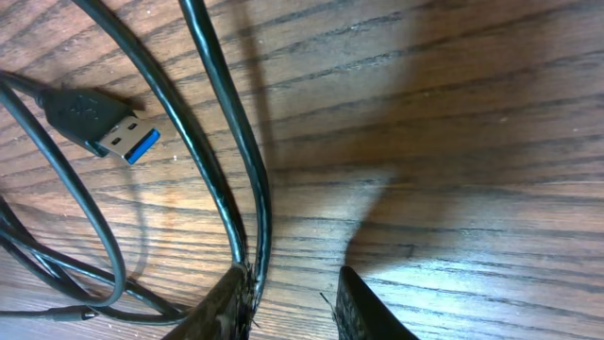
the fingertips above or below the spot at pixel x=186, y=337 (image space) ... Above
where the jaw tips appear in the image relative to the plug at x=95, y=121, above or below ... Below
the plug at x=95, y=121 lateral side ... Left
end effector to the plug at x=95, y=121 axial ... 0.7 inches
